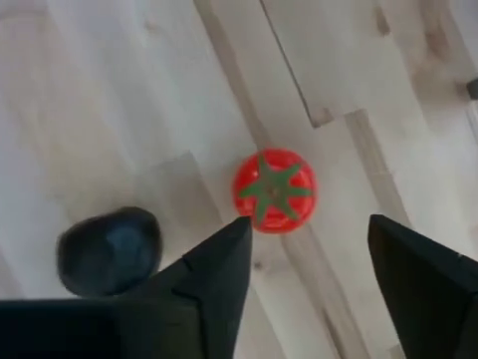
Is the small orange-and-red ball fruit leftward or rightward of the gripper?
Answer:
left
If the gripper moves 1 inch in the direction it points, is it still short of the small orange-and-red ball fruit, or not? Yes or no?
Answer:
yes
